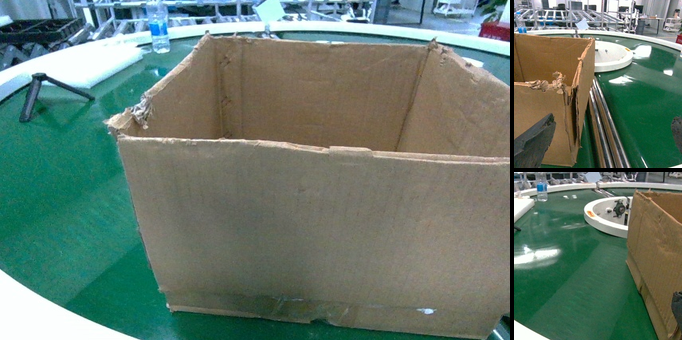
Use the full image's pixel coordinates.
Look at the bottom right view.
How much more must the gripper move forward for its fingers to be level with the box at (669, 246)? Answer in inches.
~7.2 inches
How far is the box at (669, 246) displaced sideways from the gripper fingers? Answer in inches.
Right by 5.2 inches
